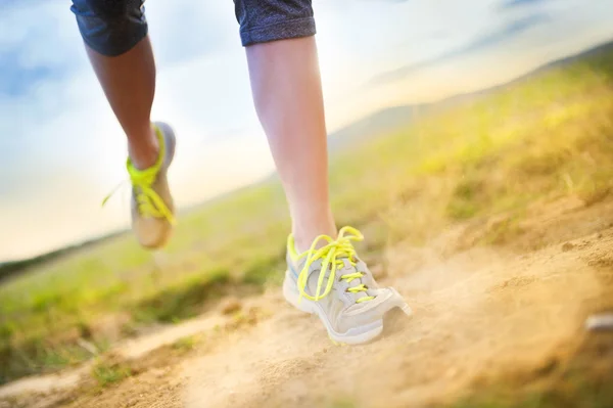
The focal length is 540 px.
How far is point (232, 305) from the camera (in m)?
1.823
